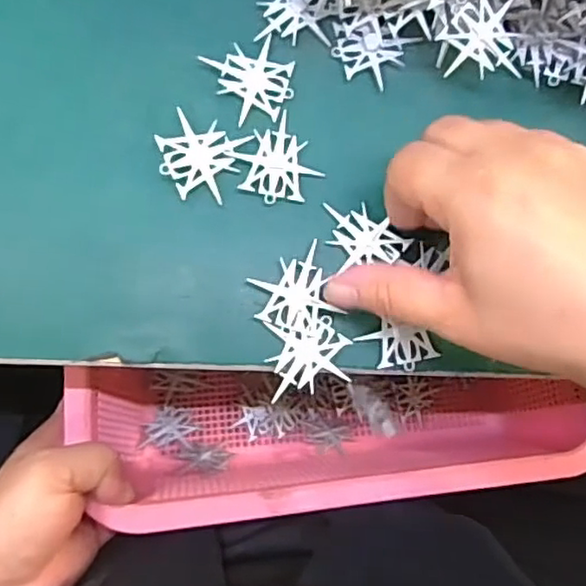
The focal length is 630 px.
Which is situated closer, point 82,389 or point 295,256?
point 295,256

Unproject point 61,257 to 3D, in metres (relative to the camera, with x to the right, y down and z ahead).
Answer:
(-0.093, -0.014, 0.257)

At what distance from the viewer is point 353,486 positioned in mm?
328

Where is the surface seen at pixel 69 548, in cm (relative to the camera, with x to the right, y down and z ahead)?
(-10.9, 12.5, 31.2)

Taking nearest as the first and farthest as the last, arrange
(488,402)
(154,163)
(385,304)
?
(385,304) → (154,163) → (488,402)

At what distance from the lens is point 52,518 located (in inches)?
11.11

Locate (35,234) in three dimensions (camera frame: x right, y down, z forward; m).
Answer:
(-0.103, -0.024, 0.256)

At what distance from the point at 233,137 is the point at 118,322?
0.09 metres

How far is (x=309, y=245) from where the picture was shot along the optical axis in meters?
0.27

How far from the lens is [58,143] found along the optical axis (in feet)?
0.86

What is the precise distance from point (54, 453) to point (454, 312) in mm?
188

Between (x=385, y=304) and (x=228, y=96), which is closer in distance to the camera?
(x=385, y=304)

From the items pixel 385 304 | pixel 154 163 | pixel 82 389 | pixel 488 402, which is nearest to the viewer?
pixel 385 304

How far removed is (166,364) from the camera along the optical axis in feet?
0.85

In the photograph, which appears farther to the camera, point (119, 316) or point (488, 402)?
point (488, 402)

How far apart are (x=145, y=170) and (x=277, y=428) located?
0.20 meters

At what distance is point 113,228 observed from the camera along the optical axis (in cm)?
26.0

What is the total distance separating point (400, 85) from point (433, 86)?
0.053 feet

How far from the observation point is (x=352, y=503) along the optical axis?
32.2 cm

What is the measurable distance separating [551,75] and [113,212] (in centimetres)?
20.4

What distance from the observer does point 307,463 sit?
0.39 metres

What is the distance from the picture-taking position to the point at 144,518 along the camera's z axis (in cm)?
31.0

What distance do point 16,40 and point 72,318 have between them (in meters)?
0.12
